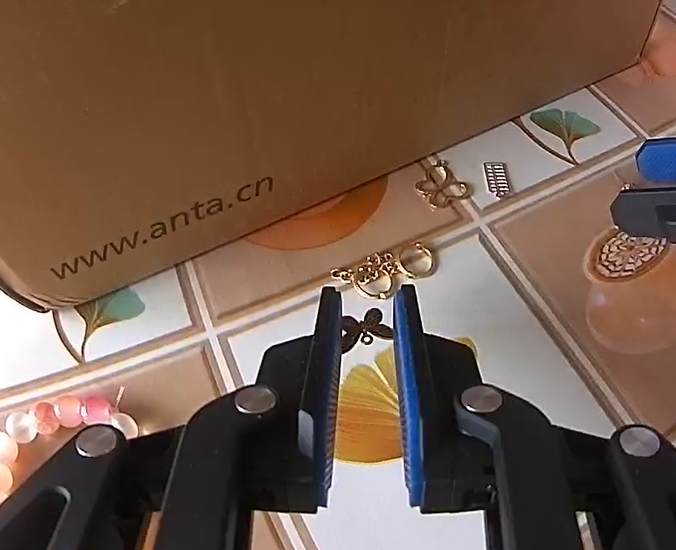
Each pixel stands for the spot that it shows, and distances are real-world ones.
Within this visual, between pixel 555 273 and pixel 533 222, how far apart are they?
22 millimetres

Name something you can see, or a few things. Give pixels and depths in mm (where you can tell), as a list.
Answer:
- pink bead bracelet (47, 425)
- small dark flower charm (370, 331): 154 mm
- gold knot pendant (441, 185): 181 mm
- cardboard box (282, 80): 127 mm

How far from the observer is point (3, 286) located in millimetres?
136

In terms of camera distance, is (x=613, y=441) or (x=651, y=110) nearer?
(x=613, y=441)

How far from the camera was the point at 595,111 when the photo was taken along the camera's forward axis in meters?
0.20

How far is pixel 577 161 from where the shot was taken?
0.605 feet

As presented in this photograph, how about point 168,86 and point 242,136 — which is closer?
point 168,86

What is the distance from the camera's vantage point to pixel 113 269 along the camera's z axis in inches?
6.04

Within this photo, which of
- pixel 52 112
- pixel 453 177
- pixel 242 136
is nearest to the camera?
pixel 52 112

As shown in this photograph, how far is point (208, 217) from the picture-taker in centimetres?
15.6

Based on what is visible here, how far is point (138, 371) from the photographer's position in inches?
5.87

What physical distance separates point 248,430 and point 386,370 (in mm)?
74

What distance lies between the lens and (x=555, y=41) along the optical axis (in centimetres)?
16.8

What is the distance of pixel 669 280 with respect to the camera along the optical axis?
6.03 inches

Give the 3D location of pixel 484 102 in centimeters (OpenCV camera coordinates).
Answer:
(5.5, -6.3, 17.7)

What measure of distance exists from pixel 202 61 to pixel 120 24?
23mm

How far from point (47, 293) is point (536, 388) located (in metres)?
0.15

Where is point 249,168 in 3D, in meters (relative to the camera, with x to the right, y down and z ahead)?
(-0.026, -0.031, 0.148)
